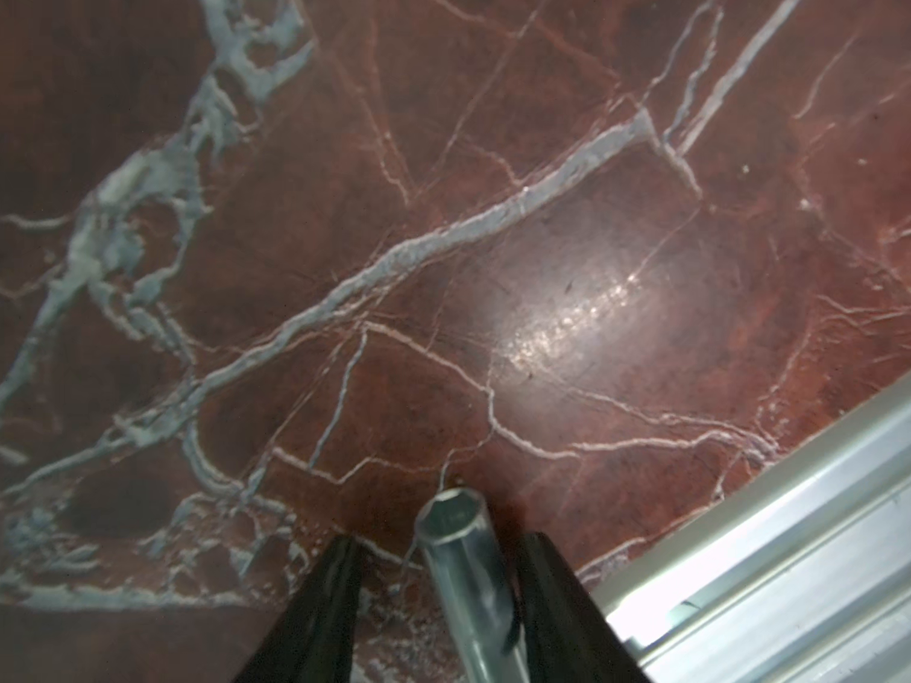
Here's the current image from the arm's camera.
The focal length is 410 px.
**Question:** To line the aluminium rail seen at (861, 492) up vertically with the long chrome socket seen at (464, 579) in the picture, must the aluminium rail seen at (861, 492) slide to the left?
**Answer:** Yes

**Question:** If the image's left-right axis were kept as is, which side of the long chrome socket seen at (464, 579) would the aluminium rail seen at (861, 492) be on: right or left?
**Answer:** Right

